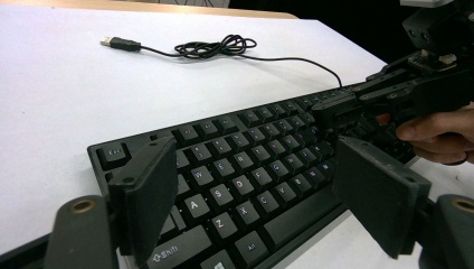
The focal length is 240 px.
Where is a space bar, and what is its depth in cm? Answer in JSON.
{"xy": [293, 221], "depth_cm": 17.1}
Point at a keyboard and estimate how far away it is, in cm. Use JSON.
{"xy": [255, 203], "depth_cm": 17.3}
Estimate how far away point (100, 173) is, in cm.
15.6
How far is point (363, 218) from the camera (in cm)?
8.4
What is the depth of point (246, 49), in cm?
39.7
